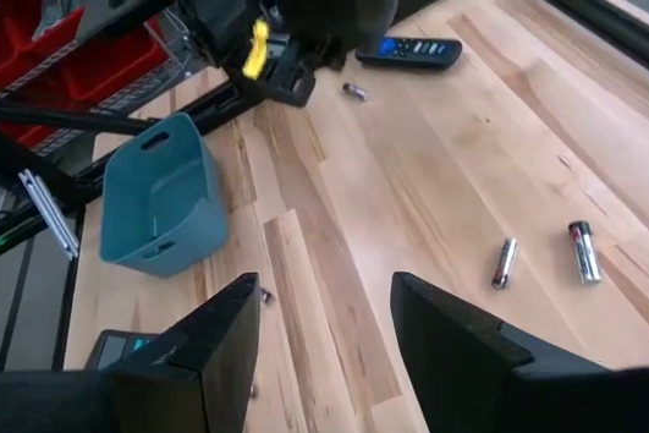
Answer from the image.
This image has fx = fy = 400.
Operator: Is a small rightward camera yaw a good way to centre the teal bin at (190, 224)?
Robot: no
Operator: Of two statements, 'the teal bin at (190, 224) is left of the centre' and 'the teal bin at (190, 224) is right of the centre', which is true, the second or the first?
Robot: the first
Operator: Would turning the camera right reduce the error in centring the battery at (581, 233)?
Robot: yes
